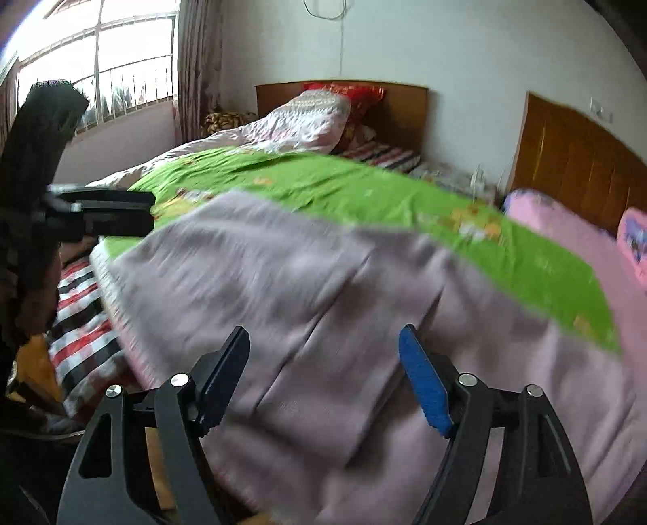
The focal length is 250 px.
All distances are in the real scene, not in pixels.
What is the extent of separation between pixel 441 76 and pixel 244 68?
5.704 feet

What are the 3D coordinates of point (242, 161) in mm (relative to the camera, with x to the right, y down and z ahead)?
(-208, -265, 555)

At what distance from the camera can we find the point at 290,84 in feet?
5.18

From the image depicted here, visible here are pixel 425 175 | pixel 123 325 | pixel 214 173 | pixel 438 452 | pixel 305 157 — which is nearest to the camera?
pixel 438 452

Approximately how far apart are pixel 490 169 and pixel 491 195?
329 mm

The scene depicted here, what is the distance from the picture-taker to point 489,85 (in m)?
0.92

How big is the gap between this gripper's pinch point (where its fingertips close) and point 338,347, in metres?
0.04

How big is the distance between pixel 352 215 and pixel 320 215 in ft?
0.16

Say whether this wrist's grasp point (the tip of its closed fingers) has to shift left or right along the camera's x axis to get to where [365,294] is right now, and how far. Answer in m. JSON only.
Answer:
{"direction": "right", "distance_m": 0.029}

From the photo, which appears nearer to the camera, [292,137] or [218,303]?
[218,303]

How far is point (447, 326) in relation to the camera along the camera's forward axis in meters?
0.19

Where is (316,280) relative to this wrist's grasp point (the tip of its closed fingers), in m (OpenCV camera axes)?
(-0.009, -0.027, 0.063)

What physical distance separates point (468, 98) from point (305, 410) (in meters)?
1.68

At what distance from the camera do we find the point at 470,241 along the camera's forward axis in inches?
13.16

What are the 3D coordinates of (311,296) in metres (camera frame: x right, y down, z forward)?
(-0.010, 0.021, 0.185)

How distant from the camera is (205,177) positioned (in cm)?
48.4

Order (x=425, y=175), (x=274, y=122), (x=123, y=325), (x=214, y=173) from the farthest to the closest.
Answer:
1. (x=274, y=122)
2. (x=425, y=175)
3. (x=214, y=173)
4. (x=123, y=325)

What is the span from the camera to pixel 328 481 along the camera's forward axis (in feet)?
0.35

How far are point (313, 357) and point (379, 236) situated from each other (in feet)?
0.50

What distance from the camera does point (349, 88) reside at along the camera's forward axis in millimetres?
1309

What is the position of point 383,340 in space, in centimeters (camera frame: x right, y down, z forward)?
(4.1, 5.1, 16.5)

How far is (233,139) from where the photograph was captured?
1301 millimetres

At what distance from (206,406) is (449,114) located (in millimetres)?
1704

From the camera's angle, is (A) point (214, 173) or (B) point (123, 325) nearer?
(B) point (123, 325)

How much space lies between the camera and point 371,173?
1.735 feet

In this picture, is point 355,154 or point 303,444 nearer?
point 303,444

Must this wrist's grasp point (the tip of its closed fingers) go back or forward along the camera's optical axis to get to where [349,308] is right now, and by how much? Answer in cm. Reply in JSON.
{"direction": "forward", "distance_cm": 4.7}
